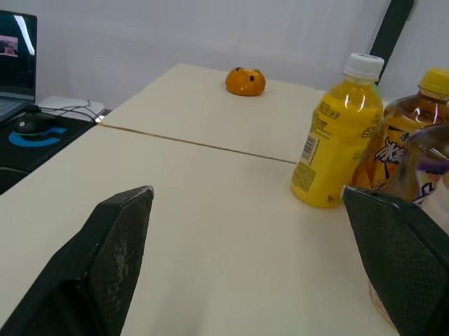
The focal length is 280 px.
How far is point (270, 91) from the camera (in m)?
0.625
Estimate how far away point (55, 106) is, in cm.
83.4
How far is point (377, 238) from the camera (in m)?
0.081
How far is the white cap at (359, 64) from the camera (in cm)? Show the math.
True size ≈ 3.0 cm
Opposite edges: (346, 61), (381, 71)
Apparent size = √((381 - 346)² + (71 - 61)²) = 36 px
Depth = focal length · true size / apparent size = 280 · 3.0 / 36 = 23.3 cm
